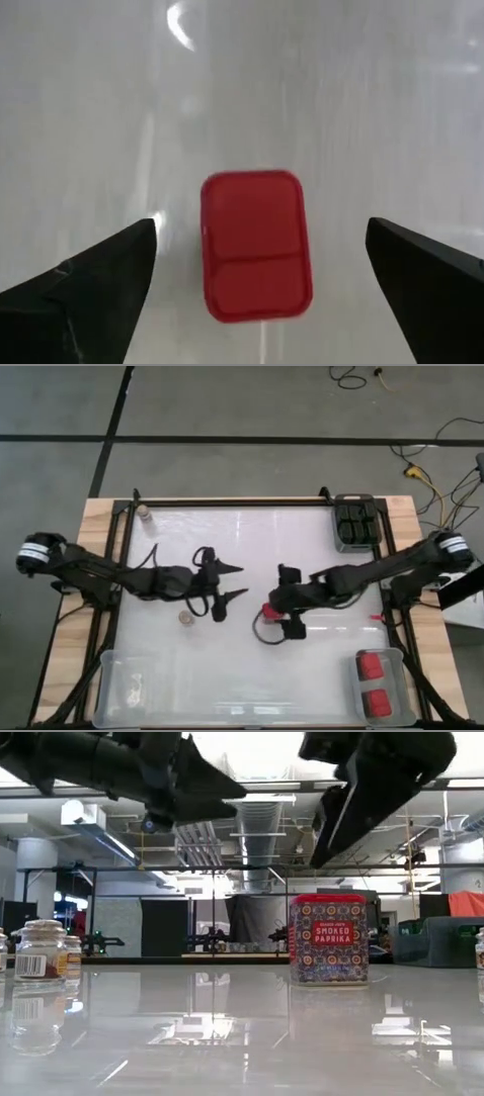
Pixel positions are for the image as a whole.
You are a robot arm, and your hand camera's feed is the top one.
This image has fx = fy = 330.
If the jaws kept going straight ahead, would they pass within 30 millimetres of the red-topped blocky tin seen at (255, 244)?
Yes
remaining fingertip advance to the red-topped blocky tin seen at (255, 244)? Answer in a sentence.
The gripper's remaining advance to be level with the red-topped blocky tin seen at (255, 244) is 0.03 metres.
